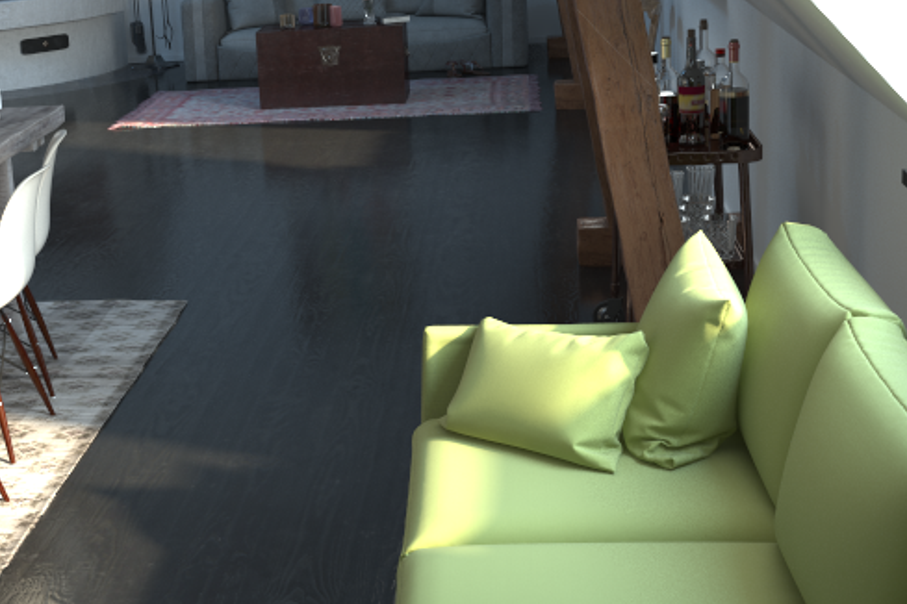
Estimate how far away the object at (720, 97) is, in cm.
477.0
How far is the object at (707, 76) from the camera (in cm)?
496.2
